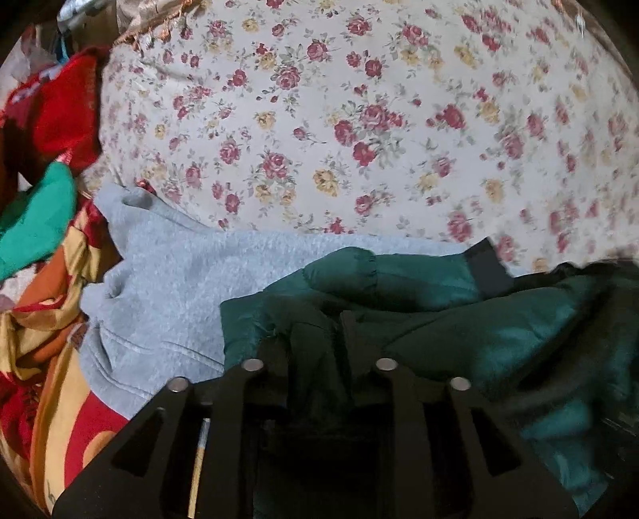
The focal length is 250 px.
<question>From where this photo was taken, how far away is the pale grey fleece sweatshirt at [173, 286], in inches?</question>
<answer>~8.1 inches</answer>
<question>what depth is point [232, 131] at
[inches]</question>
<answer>~9.8 inches</answer>
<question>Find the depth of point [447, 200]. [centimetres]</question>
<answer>~20.9 centimetres</answer>
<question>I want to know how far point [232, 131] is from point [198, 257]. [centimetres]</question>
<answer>~15.4 centimetres</answer>
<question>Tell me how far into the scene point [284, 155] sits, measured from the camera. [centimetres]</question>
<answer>~23.9 centimetres</answer>
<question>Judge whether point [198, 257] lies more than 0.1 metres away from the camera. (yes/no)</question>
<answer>Yes</answer>
